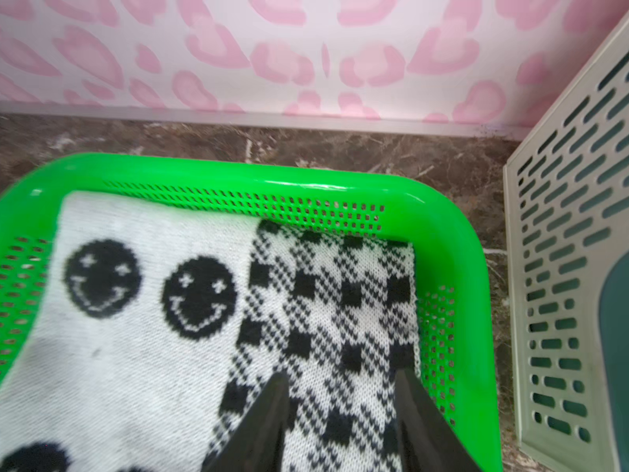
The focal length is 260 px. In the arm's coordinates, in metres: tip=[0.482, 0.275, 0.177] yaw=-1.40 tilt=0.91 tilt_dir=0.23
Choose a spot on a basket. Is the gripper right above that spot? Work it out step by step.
Basket: pixel (370, 205)
Where the gripper would land: (350, 380)
Error right in the picture ≈ 0.020 m
Error up in the picture ≈ 0.113 m
Picture right, in the arm's axes = (cos(yaw), sin(yaw)) = (cos(-1.40), sin(-1.40)) = (0.170, -0.985)
Picture up, in the arm's axes = (-sin(yaw), cos(yaw)) = (0.985, 0.170)
Move = error right × picture right + error up × picture up = 0.020 × (0.170, -0.985) + 0.113 × (0.985, 0.170) = (0.115, 0.000) m
Goal = tip + move = (0.482, 0.275) + (0.115, 0.000) = (0.597, 0.275) m
Distance to move = √(0.115² + 0.000²) = 0.115 m
Lined up (within 0.02 m)? 0.115 ≥ 0.02, so no
